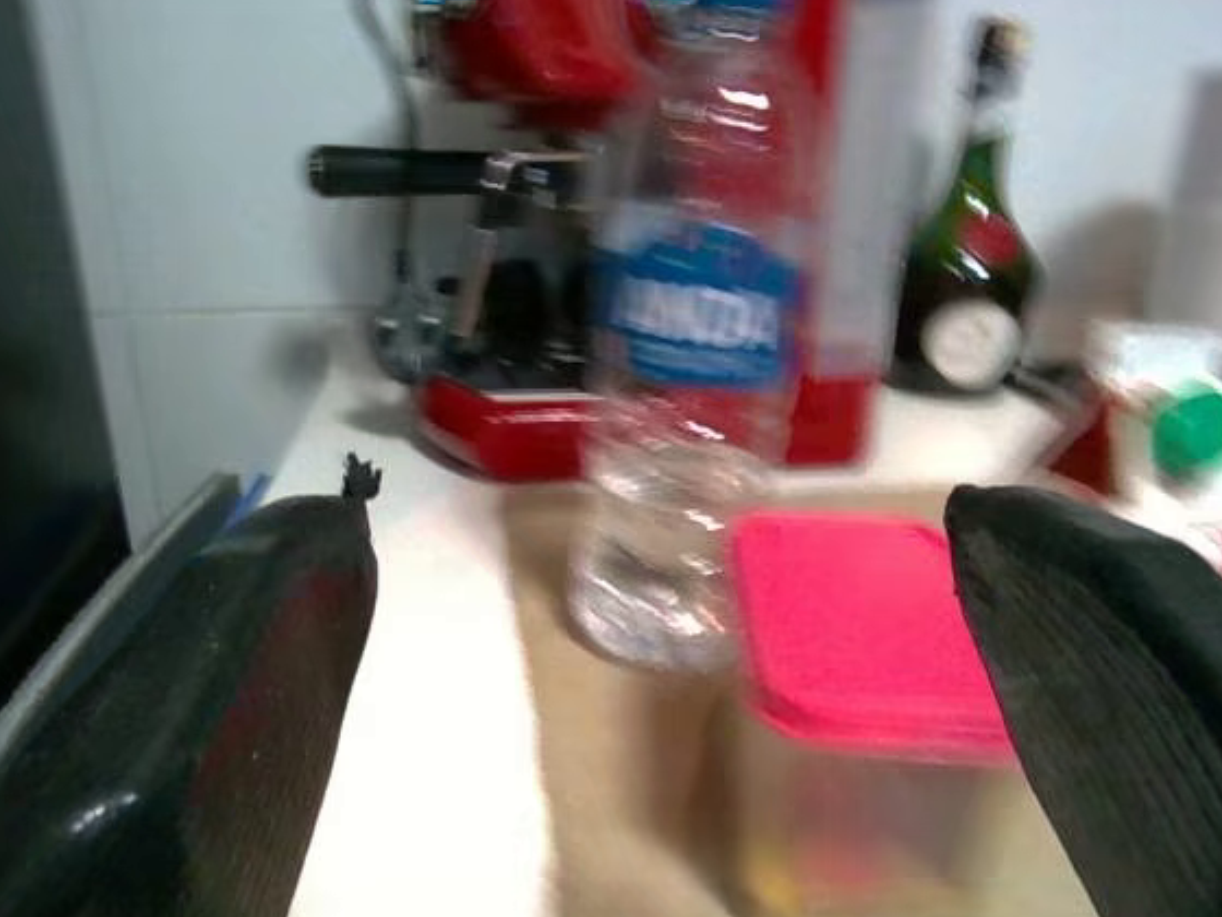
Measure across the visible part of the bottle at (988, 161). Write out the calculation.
True size ≈ 23.3 cm
Endpoints: (954, 394), (1010, 22)
Apparent size = sqrt((1010 - 954)^2 + (394 - 22)^2) = 376 px
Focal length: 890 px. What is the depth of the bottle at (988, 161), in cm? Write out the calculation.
Depth = focal length * true size / apparent size = 890 * 23.3 / 376 = 55.2 cm
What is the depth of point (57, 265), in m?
0.52
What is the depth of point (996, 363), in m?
0.57
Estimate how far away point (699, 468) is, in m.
0.27
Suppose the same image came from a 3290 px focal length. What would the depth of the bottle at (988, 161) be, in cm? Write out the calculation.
Depth = focal length * true size / apparent size = 3290 * 23.3 / 376 = 203.9 cm
